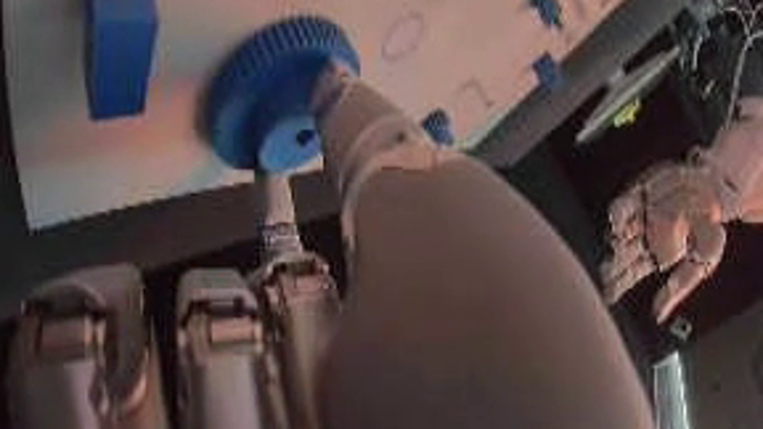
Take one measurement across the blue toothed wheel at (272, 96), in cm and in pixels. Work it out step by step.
Physical size ~ 6.0 cm
Edges: (235, 169), (314, 16)
Size in the image = sqrt((314 - 235)**2 + (169 - 16)**2) = 172 px
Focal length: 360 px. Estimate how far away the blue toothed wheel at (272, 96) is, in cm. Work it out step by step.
Depth = focal length * physical size / size in the image = 360 * 6.0 / 172 = 12.6 cm
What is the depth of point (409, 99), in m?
0.21
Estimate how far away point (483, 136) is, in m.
0.39
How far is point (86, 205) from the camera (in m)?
0.12
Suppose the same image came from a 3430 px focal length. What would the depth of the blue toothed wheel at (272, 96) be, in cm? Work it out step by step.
Depth = focal length * physical size / size in the image = 3430 * 6.0 / 172 = 119.7 cm
